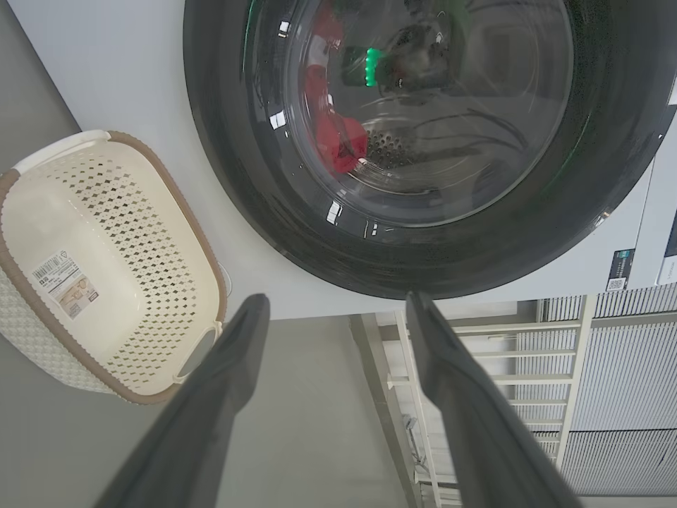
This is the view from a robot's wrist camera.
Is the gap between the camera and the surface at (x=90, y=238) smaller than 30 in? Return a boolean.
True

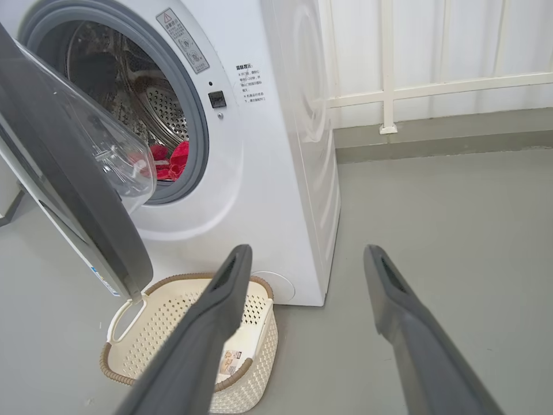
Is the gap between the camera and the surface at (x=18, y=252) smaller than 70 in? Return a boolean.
True

